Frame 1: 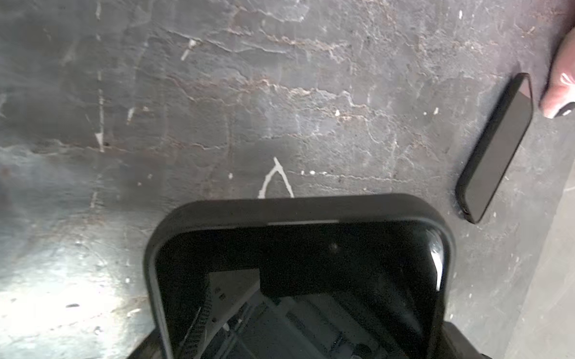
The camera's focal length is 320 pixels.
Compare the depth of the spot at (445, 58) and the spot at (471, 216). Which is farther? The spot at (471, 216).
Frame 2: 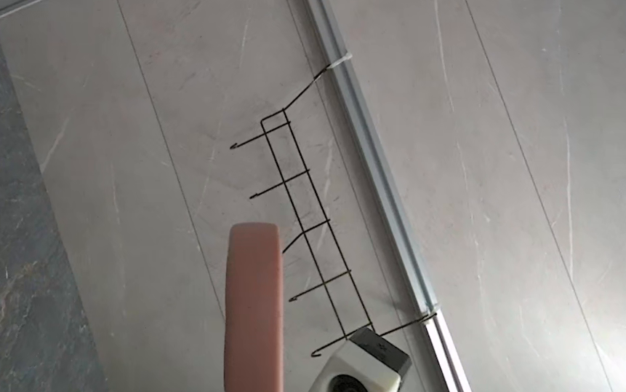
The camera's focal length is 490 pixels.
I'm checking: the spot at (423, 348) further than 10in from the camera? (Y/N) Y.
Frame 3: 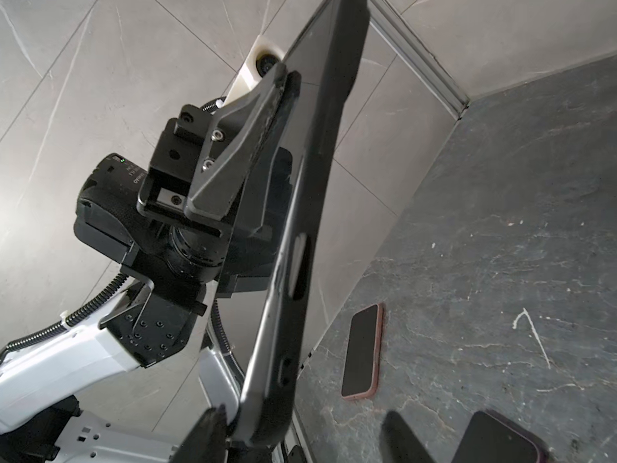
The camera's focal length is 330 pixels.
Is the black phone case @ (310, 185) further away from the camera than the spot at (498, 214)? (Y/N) N.
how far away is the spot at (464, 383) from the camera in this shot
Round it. 15in.
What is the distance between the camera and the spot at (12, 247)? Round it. 23in.
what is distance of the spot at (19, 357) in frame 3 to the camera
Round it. 12in.
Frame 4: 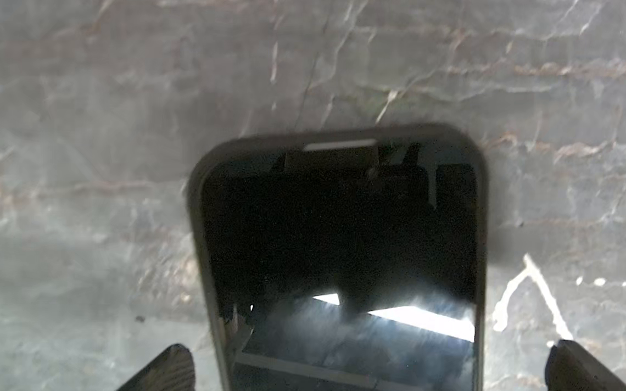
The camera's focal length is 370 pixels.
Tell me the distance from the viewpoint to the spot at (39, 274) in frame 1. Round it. 5in.
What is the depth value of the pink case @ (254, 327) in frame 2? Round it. 3in.
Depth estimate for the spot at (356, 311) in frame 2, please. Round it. 29in.
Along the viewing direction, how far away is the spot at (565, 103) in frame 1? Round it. 15in.
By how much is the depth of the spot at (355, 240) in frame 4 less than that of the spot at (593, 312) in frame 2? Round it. 27in.
